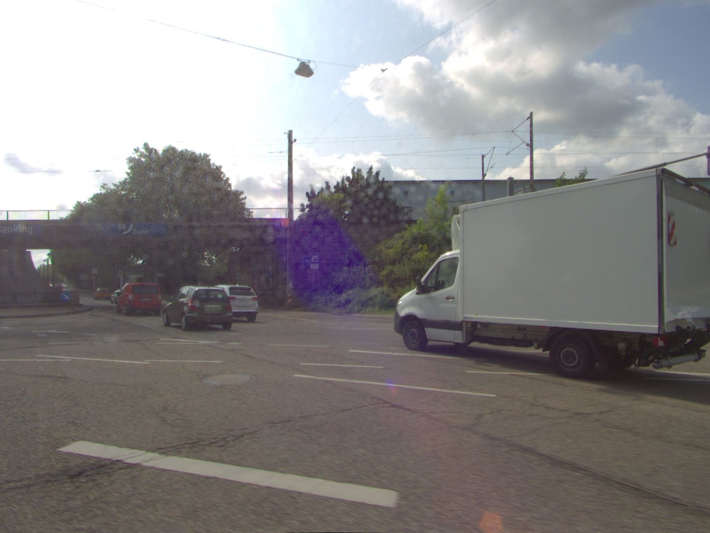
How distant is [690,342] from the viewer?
735 centimetres

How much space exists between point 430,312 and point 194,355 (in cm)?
544

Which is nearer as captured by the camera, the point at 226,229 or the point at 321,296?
the point at 321,296

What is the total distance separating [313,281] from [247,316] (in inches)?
503

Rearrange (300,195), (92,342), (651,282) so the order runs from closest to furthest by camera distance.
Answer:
(651,282) < (92,342) < (300,195)

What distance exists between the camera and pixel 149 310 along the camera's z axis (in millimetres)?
25167

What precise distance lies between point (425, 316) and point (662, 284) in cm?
441

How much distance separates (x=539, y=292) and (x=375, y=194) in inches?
1788

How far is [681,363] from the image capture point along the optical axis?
7.46m

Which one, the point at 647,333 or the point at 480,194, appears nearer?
the point at 647,333

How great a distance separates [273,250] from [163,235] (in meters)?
9.16

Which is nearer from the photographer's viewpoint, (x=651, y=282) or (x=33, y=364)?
(x=651, y=282)

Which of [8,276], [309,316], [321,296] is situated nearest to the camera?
[309,316]

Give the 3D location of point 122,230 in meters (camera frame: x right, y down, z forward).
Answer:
(-18.24, -2.74, 33.18)

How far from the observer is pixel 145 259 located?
59.3m

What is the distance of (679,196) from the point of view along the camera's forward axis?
722 centimetres

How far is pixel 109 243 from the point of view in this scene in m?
34.3

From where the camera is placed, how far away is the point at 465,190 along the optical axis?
201 feet

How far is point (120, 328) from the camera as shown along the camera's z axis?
18.4 m

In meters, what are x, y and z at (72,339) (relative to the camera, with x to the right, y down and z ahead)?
(-9.26, 2.29, 13.72)

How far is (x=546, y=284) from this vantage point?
758 cm

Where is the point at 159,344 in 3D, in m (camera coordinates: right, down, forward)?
(-5.60, 2.13, 12.10)

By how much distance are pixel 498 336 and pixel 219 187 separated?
214 ft
